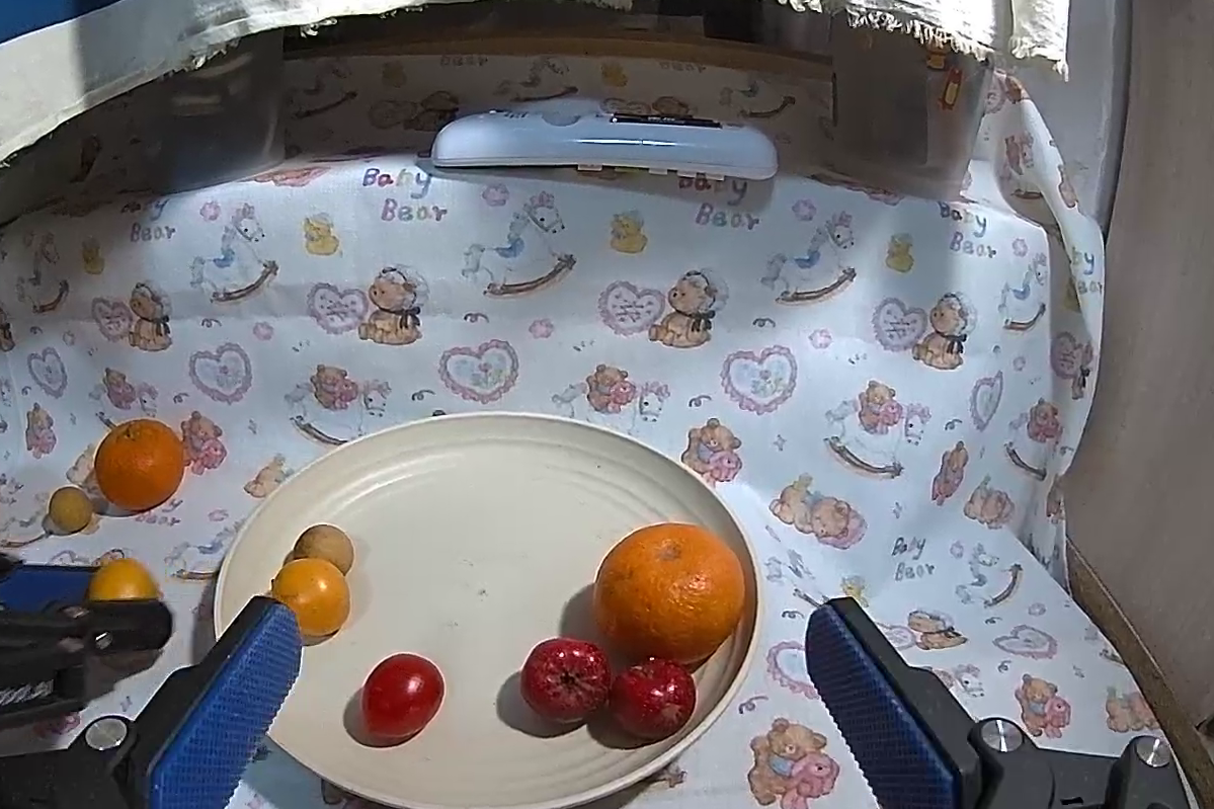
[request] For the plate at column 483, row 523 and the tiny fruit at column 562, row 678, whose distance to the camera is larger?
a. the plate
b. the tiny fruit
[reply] a. the plate
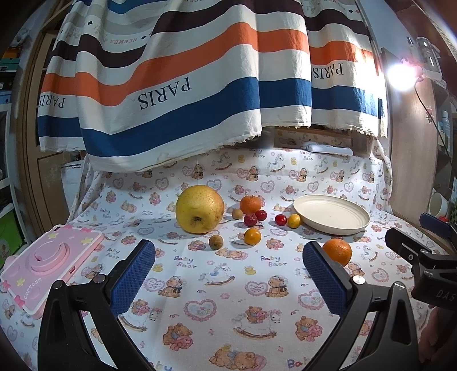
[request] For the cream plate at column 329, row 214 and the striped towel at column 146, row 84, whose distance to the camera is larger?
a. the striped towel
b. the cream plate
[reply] b. the cream plate
